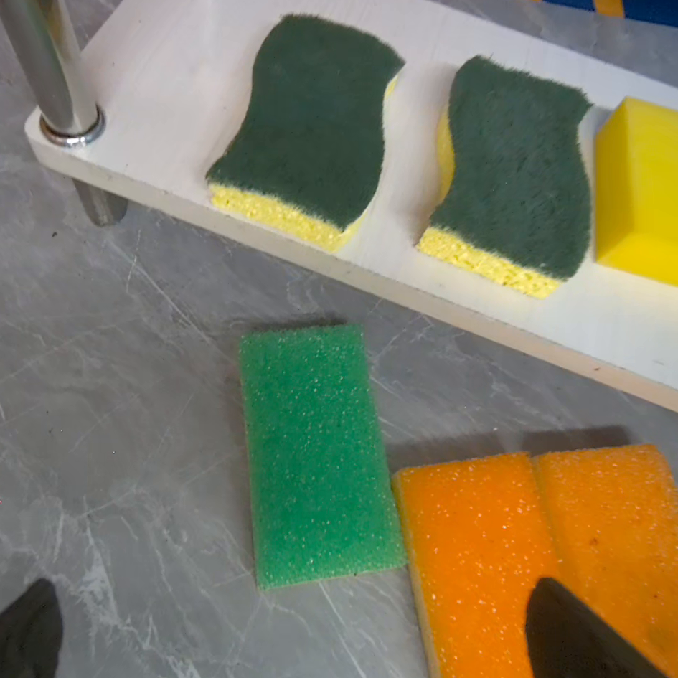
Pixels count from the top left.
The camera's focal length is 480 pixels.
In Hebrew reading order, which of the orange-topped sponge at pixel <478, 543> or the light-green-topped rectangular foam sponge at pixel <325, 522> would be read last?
The light-green-topped rectangular foam sponge.

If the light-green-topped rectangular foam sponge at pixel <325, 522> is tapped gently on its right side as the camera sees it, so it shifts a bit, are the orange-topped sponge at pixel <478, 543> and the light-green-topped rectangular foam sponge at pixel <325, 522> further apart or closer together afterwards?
Further apart.

